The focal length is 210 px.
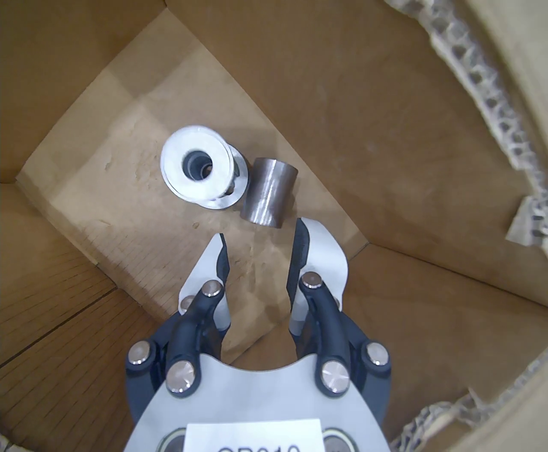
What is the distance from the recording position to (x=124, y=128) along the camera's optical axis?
0.184 metres

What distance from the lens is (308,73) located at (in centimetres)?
10.1

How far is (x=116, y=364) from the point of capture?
0.140 metres

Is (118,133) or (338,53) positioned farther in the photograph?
(118,133)

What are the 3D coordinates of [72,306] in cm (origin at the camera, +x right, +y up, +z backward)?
(-15.1, -6.6, -14.8)

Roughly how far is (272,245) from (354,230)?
8.4 centimetres

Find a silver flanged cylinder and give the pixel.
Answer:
[202, 170]

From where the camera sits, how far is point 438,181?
8.7cm

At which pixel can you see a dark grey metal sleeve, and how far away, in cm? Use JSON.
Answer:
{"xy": [268, 193], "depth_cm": 16.3}

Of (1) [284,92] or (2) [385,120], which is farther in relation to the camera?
(1) [284,92]

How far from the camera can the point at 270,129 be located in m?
0.192

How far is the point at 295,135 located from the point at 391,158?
9.1 centimetres

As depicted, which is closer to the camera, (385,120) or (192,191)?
(385,120)

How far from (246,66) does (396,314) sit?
202mm

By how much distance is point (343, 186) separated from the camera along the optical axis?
0.169 m

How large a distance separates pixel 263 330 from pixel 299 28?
239 millimetres

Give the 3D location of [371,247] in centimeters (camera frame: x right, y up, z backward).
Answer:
(10.1, -2.8, -20.8)

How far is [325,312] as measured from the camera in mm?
74

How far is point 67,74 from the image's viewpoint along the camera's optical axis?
148mm
